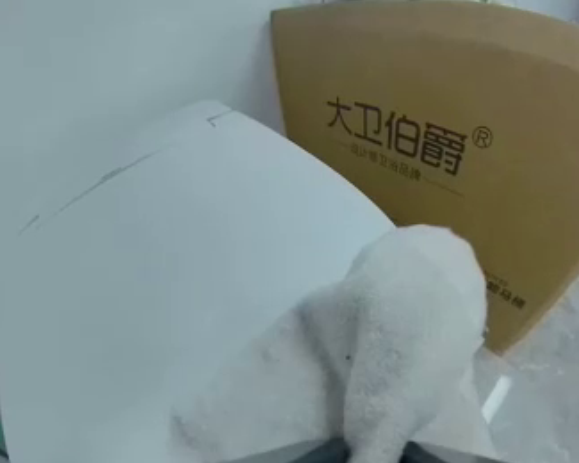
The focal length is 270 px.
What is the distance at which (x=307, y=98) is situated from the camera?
0.669 meters

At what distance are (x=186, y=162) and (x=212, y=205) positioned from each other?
0.123m

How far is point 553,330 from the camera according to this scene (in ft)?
1.554

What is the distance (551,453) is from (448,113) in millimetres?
739

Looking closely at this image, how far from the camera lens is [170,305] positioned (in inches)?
7.47

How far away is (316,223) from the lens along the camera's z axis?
21.7cm

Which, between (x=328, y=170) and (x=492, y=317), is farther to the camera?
(x=492, y=317)

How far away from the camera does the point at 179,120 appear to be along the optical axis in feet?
1.654

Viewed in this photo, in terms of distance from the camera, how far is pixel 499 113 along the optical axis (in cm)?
30.8

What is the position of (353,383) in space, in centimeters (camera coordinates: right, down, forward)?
(2.4, 6.1, 9.4)

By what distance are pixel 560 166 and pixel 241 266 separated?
1.357ft

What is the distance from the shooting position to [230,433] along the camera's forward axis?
114 mm

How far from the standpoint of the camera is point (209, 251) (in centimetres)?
22.2

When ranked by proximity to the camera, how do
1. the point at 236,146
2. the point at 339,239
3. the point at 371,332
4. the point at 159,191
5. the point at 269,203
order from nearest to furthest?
the point at 371,332
the point at 339,239
the point at 269,203
the point at 159,191
the point at 236,146

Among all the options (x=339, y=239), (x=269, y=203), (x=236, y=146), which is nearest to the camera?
(x=339, y=239)

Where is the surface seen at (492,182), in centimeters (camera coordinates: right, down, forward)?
(31.1, -9.8, 35.9)

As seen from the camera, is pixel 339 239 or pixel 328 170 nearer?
pixel 339 239

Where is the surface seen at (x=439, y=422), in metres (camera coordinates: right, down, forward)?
(0.060, 0.079, 0.081)

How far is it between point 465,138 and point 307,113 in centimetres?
42.0

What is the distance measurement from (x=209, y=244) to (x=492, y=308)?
22.07 inches

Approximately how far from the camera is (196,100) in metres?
0.675

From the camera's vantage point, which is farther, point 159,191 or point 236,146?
point 236,146

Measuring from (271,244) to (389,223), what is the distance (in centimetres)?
9.2
